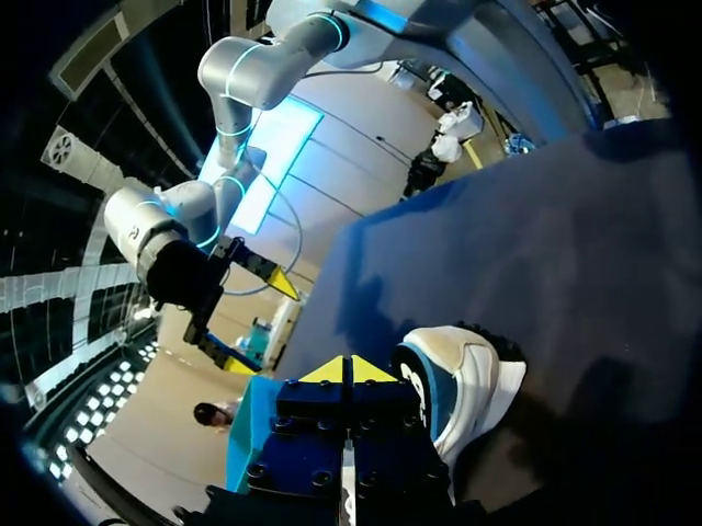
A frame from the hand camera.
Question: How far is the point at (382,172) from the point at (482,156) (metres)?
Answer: It comes to 1.057 metres.

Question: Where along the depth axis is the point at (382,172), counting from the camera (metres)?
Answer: Around 2.274 metres.

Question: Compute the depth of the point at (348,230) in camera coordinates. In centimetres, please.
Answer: About 96.0 centimetres.

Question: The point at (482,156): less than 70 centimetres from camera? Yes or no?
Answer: No

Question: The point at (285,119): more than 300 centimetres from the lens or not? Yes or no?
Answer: No

